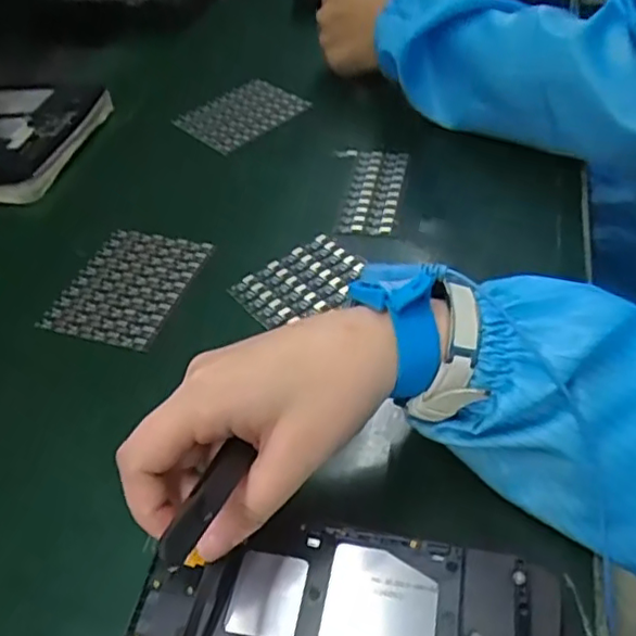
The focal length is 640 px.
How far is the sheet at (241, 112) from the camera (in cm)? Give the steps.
Opposite edges: (173, 123), (311, 102)
Real span: about 12.3 cm
Span in the image = sqrt((311 - 173)^2 + (123 - 102)^2) = 140 px
Distance from the camera = focal length * real span / span in the image = 640 * 12.3 / 140 = 56.2 cm
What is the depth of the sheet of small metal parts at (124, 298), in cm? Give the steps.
Opposite edges: (36, 326), (212, 246)
Real span: about 12.9 cm
Span in the image = sqrt((212 - 36)^2 + (326 - 246)^2) = 193 px
Distance from the camera = focal length * real span / span in the image = 640 * 12.9 / 193 = 42.8 cm
